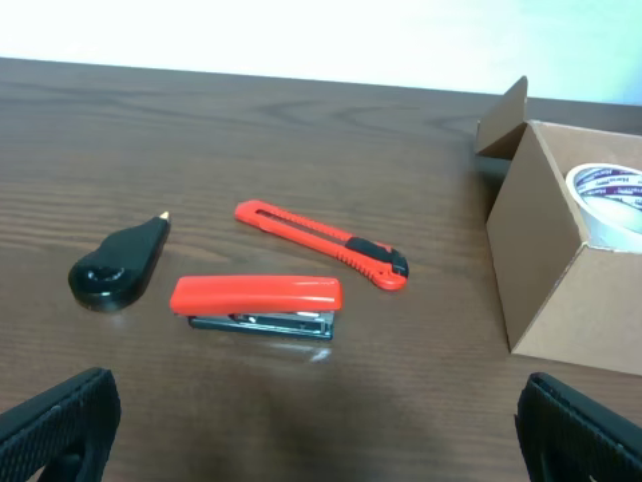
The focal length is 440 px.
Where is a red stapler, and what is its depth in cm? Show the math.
Location: (252, 303)
Edges: (170, 298), (337, 309)
Size in the image = √((337 − 170)² + (309 − 298)²) = 167 px
Physical size ≈ 10.0 cm
Distance from the camera = focal length × physical size ÷ size in the image = 440 × 10.0 ÷ 167 = 26.3 cm
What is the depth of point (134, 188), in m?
0.381
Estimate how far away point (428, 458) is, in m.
0.228
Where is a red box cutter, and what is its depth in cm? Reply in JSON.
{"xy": [373, 259], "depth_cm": 31.9}
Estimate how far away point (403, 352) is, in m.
0.275
